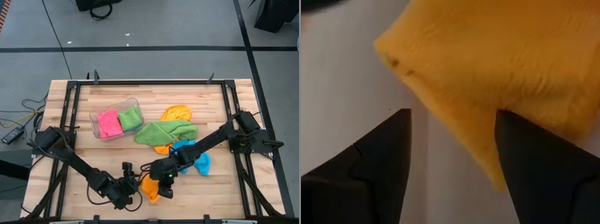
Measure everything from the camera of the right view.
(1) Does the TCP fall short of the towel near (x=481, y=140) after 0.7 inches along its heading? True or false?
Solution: false
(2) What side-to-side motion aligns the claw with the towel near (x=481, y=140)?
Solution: 0.4 inches to the right
